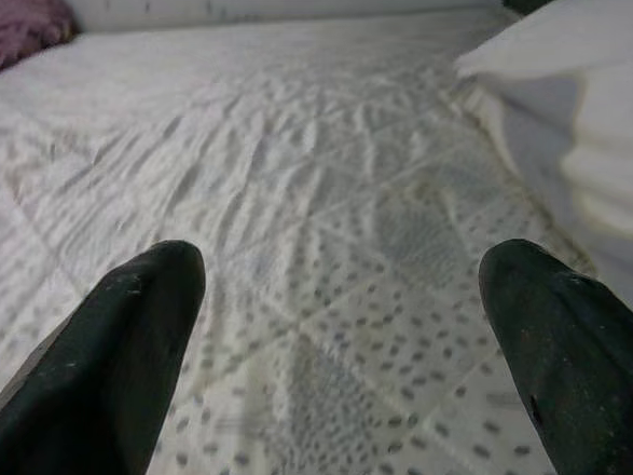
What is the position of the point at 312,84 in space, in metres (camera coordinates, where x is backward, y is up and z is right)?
(-0.752, 0.261, -0.007)

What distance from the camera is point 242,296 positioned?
33.4 cm

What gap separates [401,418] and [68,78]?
3.206 ft

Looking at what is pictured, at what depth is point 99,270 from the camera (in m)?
0.37

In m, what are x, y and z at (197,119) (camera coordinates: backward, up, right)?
(-0.654, 0.176, -0.177)

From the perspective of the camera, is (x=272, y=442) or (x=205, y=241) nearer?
(x=272, y=442)

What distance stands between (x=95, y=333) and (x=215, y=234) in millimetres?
346

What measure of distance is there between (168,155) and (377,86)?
367mm

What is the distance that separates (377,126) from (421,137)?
6.3 cm

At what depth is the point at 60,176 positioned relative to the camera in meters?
0.53

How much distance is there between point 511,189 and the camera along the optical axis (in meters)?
0.44

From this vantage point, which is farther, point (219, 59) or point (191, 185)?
point (219, 59)

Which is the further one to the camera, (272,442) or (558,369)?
(272,442)

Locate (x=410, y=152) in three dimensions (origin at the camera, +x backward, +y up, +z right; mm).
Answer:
(-522, 100, 112)

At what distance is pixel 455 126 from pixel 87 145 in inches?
19.68

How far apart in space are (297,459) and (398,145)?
40.1cm

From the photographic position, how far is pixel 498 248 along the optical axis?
0.320ft

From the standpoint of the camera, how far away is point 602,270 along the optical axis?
30.0 centimetres

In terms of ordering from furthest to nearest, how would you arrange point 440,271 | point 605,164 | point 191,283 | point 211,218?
point 211,218 → point 440,271 → point 605,164 → point 191,283

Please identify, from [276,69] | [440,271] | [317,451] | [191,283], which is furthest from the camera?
[276,69]

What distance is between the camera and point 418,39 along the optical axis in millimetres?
969

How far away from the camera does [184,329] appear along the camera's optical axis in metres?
0.09

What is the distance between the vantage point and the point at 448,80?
728 millimetres
